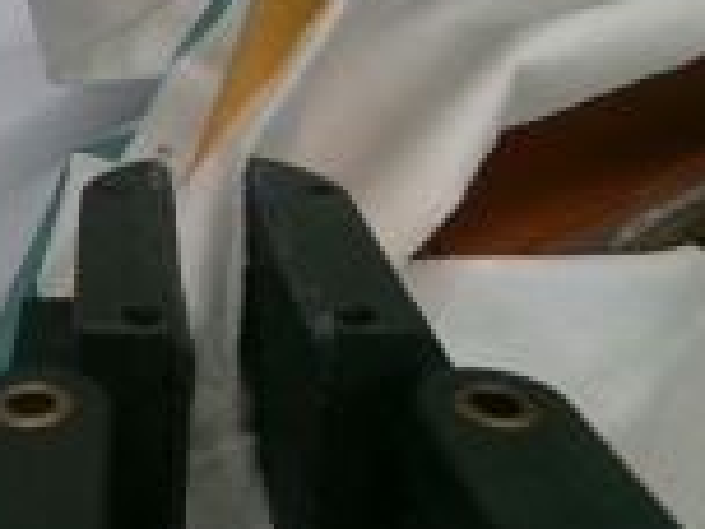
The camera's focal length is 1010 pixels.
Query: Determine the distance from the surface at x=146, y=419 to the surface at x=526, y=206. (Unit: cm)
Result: roughly 15.0 cm
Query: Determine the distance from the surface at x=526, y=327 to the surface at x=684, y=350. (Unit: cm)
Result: roughly 4.0 cm
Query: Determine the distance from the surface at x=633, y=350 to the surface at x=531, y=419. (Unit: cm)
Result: roughly 14.6 cm
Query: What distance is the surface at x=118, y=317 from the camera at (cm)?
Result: It's about 7.9 cm away.
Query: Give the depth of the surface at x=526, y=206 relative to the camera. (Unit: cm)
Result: The depth is 21.8 cm.
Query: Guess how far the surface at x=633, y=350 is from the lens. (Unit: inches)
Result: Depth: 8.5 in.
